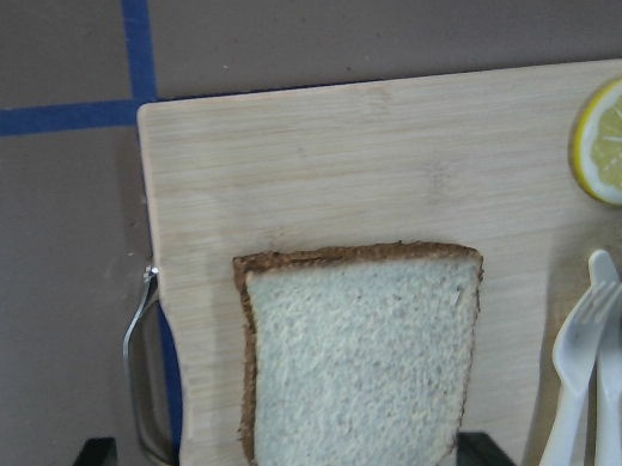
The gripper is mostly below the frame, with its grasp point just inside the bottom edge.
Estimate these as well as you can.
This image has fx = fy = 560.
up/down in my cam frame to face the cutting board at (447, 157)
up
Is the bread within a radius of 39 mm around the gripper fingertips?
no
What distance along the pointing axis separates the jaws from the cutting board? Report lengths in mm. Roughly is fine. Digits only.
93
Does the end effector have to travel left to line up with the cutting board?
no
